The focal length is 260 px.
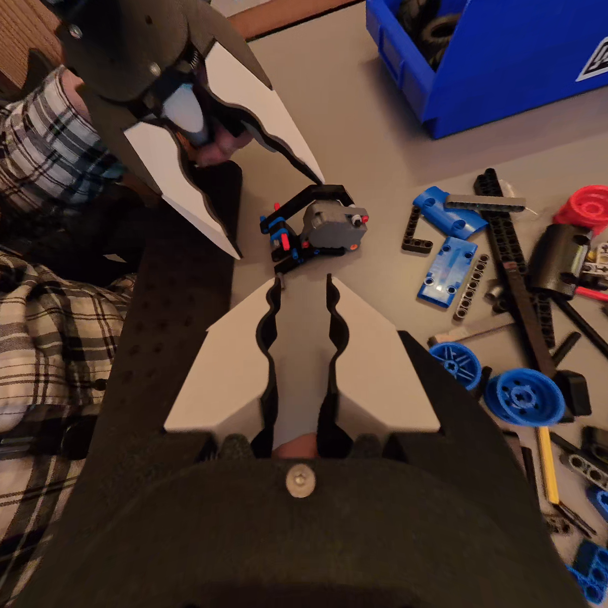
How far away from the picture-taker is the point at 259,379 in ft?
0.244

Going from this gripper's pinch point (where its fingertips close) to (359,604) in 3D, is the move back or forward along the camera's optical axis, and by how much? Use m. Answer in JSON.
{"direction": "back", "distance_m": 0.116}

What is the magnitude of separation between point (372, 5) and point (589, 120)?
25.0cm

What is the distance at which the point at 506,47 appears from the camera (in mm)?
186

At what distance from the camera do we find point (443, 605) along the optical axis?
36mm

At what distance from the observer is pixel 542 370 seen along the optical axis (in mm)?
150

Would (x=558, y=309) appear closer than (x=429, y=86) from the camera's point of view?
Yes

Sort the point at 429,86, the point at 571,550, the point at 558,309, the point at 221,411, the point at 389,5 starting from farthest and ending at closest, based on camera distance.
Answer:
the point at 389,5 > the point at 429,86 > the point at 558,309 > the point at 571,550 > the point at 221,411

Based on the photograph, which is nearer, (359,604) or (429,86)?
(359,604)

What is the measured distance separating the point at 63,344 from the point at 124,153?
0.167m

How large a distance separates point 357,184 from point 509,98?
0.478ft

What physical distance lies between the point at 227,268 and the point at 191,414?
19.2 centimetres

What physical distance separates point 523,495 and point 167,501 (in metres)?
0.069

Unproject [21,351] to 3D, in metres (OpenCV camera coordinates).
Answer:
(-0.206, 0.035, 0.186)

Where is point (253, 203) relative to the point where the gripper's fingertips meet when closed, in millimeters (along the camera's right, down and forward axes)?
(-56, -96, 127)

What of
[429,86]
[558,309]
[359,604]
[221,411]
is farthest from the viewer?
[429,86]

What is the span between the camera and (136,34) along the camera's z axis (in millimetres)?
148

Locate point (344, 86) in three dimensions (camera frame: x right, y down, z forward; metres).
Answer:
(0.052, -0.276, 0.324)

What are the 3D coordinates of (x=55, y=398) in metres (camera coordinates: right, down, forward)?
(-0.183, 0.070, 0.188)

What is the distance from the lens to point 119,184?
51.5cm

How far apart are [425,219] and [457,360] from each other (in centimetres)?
12.6

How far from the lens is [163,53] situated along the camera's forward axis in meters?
0.152

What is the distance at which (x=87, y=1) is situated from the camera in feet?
0.466

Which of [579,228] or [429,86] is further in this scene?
[429,86]

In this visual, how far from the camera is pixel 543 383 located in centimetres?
14.2

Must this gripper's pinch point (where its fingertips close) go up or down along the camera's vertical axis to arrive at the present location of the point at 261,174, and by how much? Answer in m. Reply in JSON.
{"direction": "up", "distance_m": 0.136}

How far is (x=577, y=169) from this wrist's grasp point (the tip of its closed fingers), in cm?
24.5
